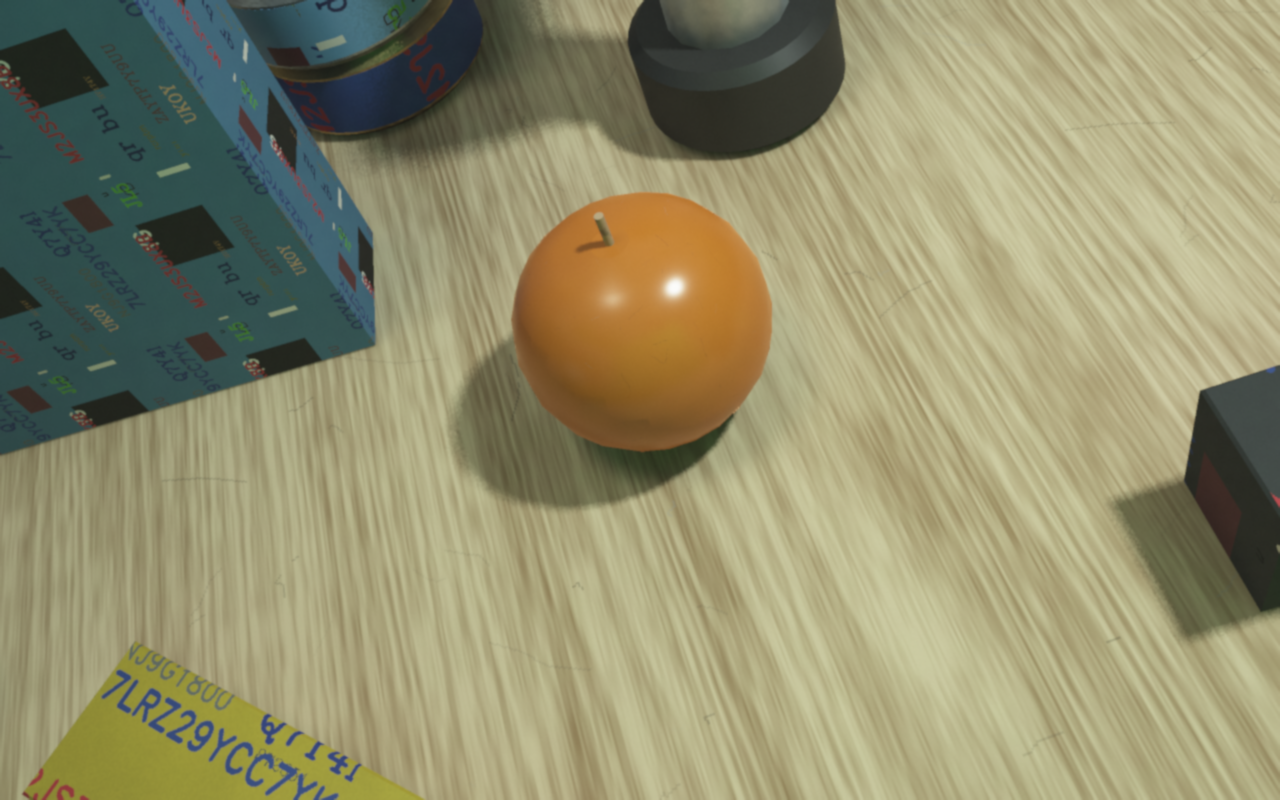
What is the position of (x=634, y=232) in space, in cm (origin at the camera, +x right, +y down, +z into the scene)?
(-0.1, -4.3, 31.9)

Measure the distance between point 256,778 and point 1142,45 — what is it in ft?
1.12

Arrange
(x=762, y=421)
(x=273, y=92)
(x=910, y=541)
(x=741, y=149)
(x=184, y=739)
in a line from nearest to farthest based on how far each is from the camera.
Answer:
1. (x=184, y=739)
2. (x=910, y=541)
3. (x=762, y=421)
4. (x=273, y=92)
5. (x=741, y=149)

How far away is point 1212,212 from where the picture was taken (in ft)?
1.17

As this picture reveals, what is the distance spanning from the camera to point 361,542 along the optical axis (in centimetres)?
36.8

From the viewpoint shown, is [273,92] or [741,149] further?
[741,149]

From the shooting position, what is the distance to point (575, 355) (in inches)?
12.41

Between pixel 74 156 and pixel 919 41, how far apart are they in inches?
10.67

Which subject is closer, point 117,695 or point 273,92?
point 117,695

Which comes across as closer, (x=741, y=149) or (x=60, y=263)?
(x=60, y=263)

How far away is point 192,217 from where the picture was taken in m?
0.36

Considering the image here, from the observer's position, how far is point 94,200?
347 millimetres

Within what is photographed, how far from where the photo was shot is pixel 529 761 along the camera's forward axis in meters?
0.32

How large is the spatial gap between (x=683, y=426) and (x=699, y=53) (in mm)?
140

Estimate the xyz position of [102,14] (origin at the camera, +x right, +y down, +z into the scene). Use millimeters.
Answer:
(-131, -94, 303)

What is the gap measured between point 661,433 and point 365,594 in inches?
3.98

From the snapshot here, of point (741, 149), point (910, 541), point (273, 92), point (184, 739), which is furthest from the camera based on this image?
point (741, 149)

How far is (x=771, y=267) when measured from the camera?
388mm

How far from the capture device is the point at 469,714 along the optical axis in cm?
32.7

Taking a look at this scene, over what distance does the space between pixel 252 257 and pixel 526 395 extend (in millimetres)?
91

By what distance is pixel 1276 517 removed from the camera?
0.26 m

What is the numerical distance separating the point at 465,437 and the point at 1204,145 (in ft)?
0.78

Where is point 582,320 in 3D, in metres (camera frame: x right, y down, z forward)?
(-0.014, -0.020, 0.313)
